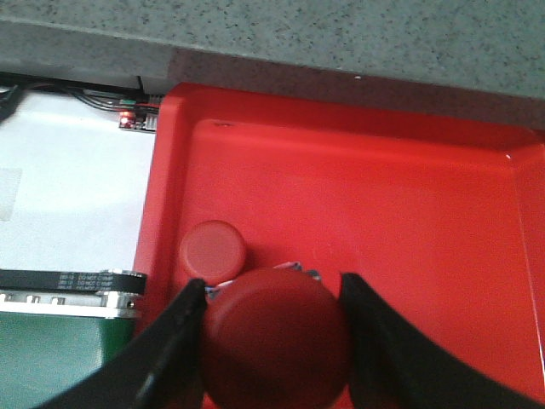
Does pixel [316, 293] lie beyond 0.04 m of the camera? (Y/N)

Y

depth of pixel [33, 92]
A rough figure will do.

0.35 m

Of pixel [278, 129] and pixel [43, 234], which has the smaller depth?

Pixel [43, 234]

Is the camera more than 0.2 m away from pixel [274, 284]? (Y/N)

N

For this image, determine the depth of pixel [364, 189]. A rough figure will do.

0.35 m

